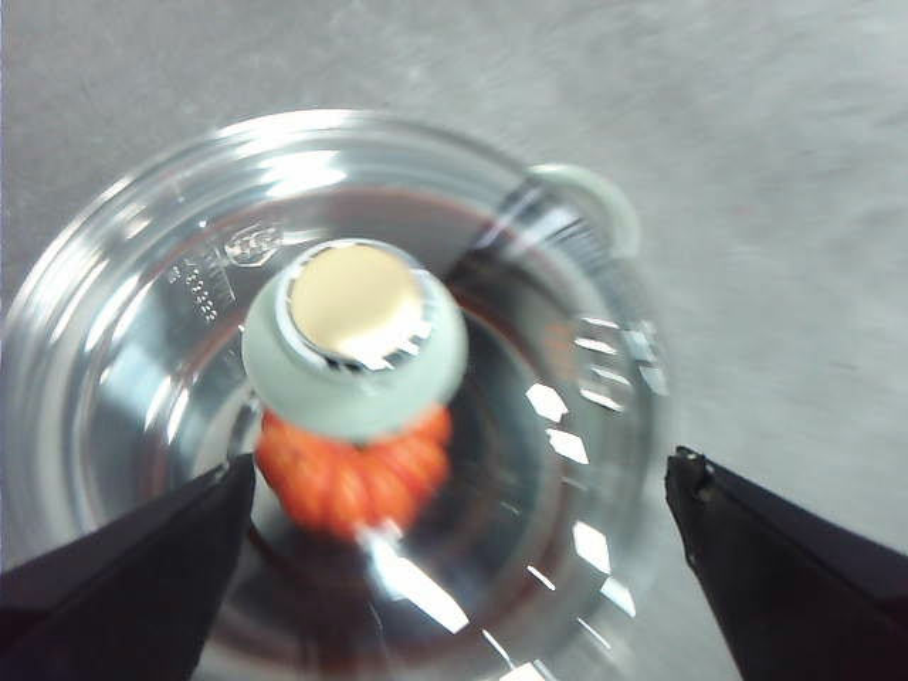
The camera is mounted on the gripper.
In this image, the closer of the knob near (356, 353) and the orange pumpkin near (348, 478) to the gripper's fingertips is the knob.
As viewed by the camera, the lid near (141, 353) sits, relative to the gripper fingers, on the left.
In this shot, the vertical image direction of the lid near (141, 353) with respect to the orange pumpkin near (348, 478) is up.
